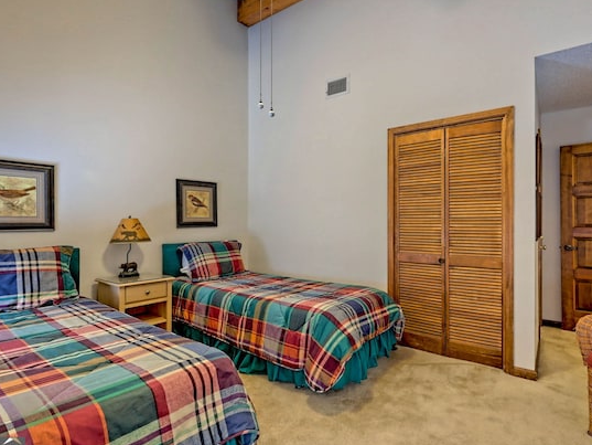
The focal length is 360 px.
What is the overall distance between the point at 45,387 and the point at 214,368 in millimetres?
589

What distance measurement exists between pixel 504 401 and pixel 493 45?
8.86ft

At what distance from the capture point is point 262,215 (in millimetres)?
4646

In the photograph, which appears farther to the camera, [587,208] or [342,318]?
[587,208]

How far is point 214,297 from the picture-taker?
3.17 meters

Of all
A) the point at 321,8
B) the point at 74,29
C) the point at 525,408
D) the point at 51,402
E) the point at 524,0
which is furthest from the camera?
the point at 321,8

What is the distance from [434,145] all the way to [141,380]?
291 cm

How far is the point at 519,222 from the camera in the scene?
2777 mm

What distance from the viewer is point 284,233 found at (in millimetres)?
4408

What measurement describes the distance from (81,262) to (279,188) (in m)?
2.22

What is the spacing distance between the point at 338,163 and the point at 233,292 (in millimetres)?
1756

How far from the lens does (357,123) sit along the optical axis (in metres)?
3.73

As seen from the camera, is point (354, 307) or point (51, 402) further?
point (354, 307)

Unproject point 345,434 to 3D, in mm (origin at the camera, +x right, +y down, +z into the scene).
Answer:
(282, 1195, 2021)

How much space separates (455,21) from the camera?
3101 millimetres

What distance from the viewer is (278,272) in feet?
14.7

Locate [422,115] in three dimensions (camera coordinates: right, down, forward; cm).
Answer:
(117, -99, 330)

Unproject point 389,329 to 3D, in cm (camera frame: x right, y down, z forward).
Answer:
(81, 92, 307)

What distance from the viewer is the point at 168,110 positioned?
13.1 feet

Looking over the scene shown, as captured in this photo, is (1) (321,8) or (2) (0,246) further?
(1) (321,8)

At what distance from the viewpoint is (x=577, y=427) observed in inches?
80.3

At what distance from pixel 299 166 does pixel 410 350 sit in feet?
7.58

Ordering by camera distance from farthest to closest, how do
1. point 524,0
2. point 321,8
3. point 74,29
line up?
point 321,8 > point 74,29 > point 524,0
